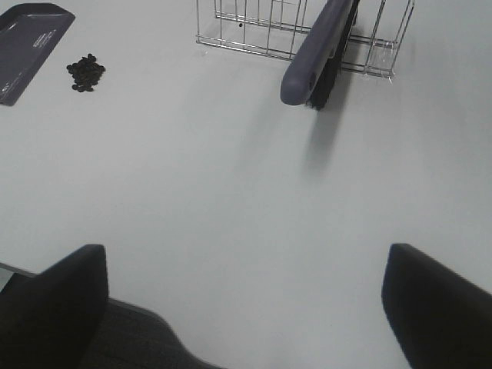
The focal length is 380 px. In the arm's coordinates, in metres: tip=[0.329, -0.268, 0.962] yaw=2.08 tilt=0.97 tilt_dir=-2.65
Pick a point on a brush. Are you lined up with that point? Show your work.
Brush: at (320, 50)
Going straight down, the gripper lands: below the image
Offset right in the image ≈ 0.079 m
Offset up in the image ≈ 0.262 m
Image right, in the arm's axes = (cos(yaw), sin(yaw)) = (cos(2.08), sin(2.08)) = (-0.487, 0.873)
Image up, in the arm's axes = (-sin(yaw), cos(yaw)) = (-0.873, -0.487)
Move = offset right × image right + offset up × image up = 0.079 × (-0.487, 0.873) + 0.262 × (-0.873, -0.487) = (-0.267, -0.059) m
Target = tip + move = (0.329, -0.268) + (-0.267, -0.059) = (0.062, -0.327) m
Length of the move = √((-0.267)² + (-0.059)²) = 0.273 m
Lined up (within 0.02 m)? 0.273 ≥ 0.02, so no
